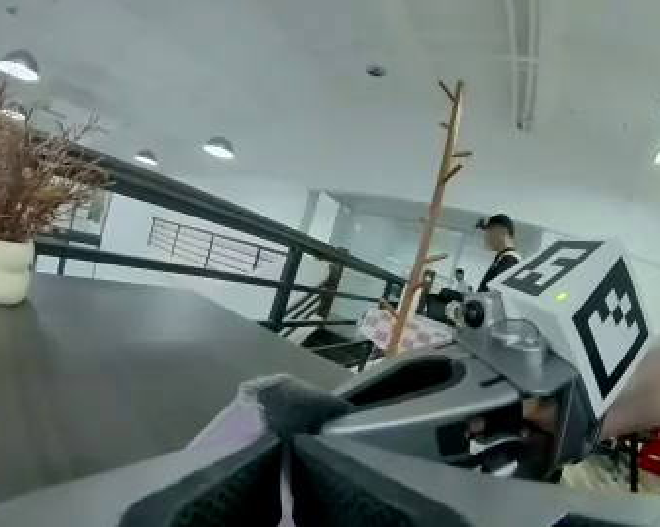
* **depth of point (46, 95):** 3733 millimeters
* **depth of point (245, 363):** 372 millimeters
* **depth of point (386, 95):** 4065 millimeters
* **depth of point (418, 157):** 4049 millimeters
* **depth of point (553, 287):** 150 millimeters
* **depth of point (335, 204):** 5782 millimeters
